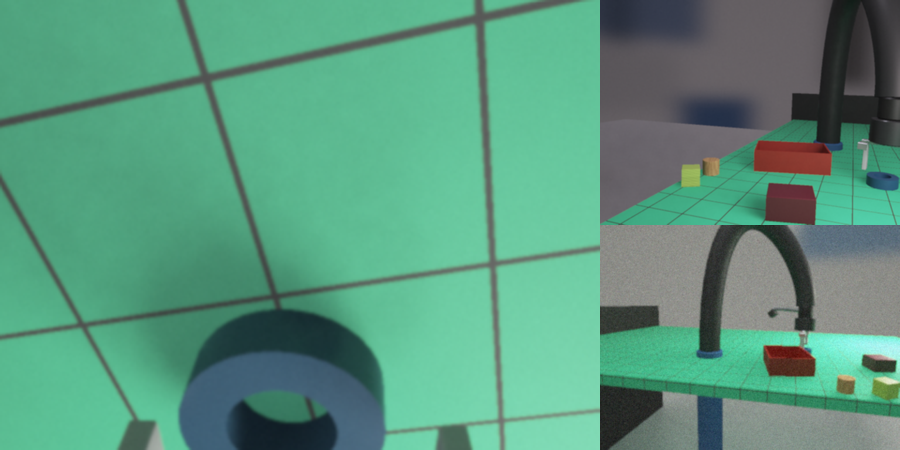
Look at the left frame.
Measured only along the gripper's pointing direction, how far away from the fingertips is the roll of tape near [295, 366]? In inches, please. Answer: about 0.2 inches
